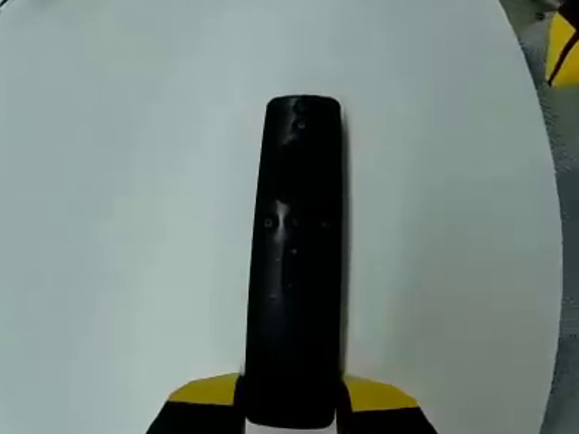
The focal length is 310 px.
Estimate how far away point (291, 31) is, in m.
0.178
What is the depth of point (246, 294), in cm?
13.4
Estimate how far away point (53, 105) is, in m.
0.178
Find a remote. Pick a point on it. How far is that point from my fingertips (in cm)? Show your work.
Where the fingertips would meet: pixel (290, 342), depth ≈ 12.4 cm
Remote: pixel (296, 256), depth ≈ 11.6 cm
Forward = object depth - fingertip depth = 11.6 - 12.4 = -0.8 cm
Right of the fingertips ≈ 0.2 cm
Down from the fingertips ≈ -3.8 cm
Total distance = √(forward² + right² + down²) = √((-0.8)² + 0.2² + (-3.8)²) = 3.9 cm
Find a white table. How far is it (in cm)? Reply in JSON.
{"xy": [76, 198], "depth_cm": 15.3}
